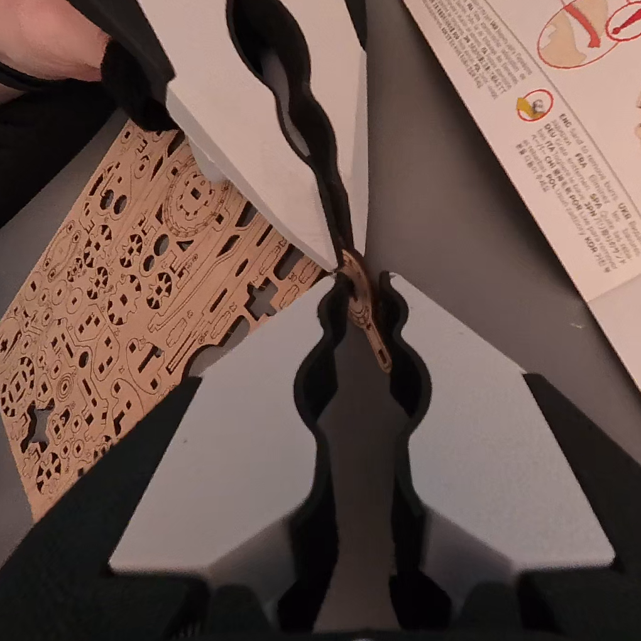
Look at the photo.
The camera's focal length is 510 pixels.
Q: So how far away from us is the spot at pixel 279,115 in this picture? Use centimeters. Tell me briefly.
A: The estimated depth of the spot at pixel 279,115 from the camera is 14.1 centimeters.
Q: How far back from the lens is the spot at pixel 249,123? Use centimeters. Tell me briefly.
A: The spot at pixel 249,123 appears at a camera distance of 13.9 centimeters.
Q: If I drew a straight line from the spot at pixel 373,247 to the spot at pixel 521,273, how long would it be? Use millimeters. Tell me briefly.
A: Going straight from the spot at pixel 373,247 to the spot at pixel 521,273 covers 50 millimeters.
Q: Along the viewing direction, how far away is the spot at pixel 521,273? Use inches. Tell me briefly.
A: Relative to the camera, the spot at pixel 521,273 sits at a depth of 5.2 inches.
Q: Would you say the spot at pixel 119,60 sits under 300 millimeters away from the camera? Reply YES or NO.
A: YES.
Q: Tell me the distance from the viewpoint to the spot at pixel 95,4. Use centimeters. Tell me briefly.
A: The camera is separated from the spot at pixel 95,4 by 13.0 centimeters.
